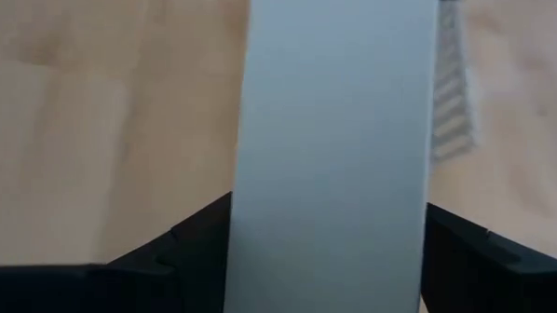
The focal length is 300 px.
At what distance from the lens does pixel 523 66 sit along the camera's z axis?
0.893ft

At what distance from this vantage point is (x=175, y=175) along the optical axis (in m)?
0.169

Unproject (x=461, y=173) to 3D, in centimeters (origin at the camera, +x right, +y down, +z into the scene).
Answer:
(13.0, 1.2, 21.0)

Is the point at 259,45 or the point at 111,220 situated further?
the point at 111,220

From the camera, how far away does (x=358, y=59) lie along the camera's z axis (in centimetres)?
7.9

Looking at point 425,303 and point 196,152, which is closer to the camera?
point 425,303

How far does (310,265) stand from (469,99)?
157 mm

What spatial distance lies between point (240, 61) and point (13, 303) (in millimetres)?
190

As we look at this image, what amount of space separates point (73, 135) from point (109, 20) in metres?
0.085

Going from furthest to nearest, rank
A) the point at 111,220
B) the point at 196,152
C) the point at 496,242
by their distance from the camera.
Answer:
the point at 196,152, the point at 111,220, the point at 496,242

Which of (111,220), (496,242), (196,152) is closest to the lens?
(496,242)

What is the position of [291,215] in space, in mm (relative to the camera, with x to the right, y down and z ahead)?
(3, 15, 78)

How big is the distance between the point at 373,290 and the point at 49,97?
192 millimetres

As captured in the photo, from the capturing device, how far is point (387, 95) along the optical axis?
0.078 m

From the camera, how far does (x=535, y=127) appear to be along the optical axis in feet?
0.801

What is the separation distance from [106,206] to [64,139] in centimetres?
4.5

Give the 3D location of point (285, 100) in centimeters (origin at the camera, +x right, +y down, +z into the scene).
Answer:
(0.2, -1.5, 8.0)

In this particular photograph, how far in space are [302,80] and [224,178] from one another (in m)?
0.106

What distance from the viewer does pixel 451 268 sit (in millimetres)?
73

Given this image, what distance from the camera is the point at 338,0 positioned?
8.0 cm

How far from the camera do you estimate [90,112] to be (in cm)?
17.3

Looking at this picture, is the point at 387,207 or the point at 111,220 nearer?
the point at 387,207

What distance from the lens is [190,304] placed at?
6.6cm
